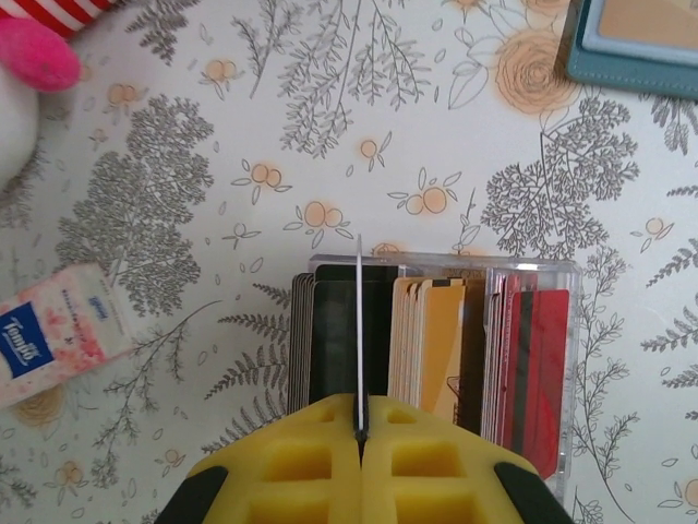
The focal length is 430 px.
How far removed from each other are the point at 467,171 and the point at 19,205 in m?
0.256

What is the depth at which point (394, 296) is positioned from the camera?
0.502 ft

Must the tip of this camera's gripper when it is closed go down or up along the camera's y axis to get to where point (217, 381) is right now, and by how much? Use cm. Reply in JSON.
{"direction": "down", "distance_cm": 3.0}

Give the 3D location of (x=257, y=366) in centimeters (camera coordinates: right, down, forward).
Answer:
(-5.1, 5.5, 22.7)

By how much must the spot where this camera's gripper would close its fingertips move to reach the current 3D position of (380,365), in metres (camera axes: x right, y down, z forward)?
(0.008, 0.003, 0.062)

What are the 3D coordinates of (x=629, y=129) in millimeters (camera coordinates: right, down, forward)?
(130, -63, 197)

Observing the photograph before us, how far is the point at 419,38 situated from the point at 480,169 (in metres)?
0.073

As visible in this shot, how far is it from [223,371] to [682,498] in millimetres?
232

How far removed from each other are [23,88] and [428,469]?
0.249m

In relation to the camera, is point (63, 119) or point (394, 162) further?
point (63, 119)

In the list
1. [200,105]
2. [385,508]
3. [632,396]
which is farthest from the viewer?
[200,105]

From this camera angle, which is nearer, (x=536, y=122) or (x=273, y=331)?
(x=536, y=122)

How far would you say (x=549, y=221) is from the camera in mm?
203

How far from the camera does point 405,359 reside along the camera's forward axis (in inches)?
5.98

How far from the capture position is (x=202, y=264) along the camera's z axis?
9.08 inches

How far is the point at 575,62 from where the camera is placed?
19.4 cm

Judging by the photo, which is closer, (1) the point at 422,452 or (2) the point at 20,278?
(1) the point at 422,452

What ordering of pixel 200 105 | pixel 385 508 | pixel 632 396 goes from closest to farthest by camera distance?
pixel 385 508 → pixel 632 396 → pixel 200 105

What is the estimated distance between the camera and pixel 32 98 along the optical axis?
212 mm

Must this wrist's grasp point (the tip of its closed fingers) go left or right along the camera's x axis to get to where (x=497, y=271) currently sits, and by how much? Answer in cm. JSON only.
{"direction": "right", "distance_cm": 5.2}

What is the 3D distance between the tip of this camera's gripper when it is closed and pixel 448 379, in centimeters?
7.7

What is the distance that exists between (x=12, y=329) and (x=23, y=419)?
0.070 metres

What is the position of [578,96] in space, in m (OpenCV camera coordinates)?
(0.107, -0.079, 0.200)

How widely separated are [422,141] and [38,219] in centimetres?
22.4

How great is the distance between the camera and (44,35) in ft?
0.615

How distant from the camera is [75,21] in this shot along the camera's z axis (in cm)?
21.2

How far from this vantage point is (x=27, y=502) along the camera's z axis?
0.821 ft
